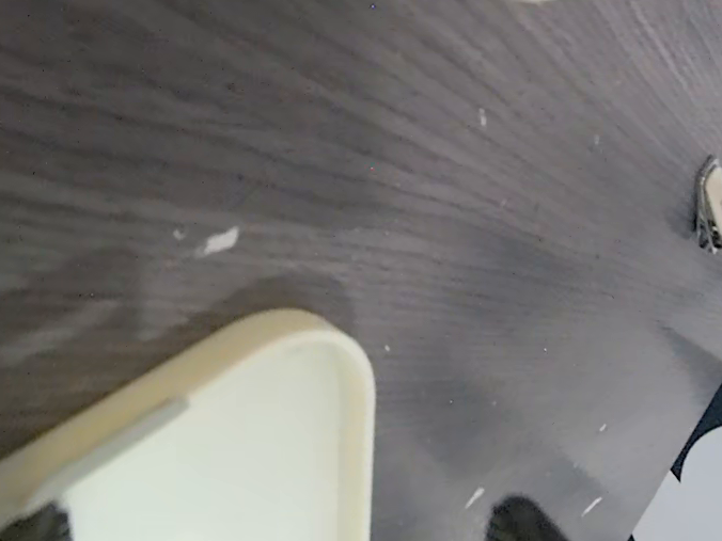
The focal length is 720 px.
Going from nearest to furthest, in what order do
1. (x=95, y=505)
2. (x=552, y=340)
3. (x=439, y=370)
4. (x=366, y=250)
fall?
(x=95, y=505)
(x=366, y=250)
(x=439, y=370)
(x=552, y=340)

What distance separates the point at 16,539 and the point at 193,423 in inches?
1.13

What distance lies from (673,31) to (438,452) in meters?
0.122

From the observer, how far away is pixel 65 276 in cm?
8.1

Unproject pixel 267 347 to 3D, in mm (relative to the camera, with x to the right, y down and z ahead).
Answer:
(-15, 10, 112)

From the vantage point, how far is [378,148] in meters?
0.116

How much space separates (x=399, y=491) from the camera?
206 millimetres

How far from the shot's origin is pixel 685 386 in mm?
529

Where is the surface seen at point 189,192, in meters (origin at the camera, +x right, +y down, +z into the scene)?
(-0.022, -0.010, 0.089)

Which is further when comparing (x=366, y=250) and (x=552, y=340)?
(x=552, y=340)

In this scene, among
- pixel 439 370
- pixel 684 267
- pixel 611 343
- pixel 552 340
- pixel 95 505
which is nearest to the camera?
pixel 95 505

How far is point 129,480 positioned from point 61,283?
0.034 m

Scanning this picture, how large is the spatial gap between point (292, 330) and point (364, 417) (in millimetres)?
33

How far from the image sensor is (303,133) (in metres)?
0.100

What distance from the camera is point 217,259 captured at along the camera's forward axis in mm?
100

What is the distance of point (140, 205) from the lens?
0.275 feet

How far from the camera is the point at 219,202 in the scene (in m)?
0.094

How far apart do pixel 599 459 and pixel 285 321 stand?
0.339m

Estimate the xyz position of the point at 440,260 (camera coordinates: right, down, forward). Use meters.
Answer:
(0.015, -0.003, 0.154)

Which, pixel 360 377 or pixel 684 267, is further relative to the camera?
pixel 684 267

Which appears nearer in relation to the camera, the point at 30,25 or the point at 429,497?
the point at 30,25

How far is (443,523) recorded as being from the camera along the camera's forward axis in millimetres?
253

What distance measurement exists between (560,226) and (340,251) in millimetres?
94
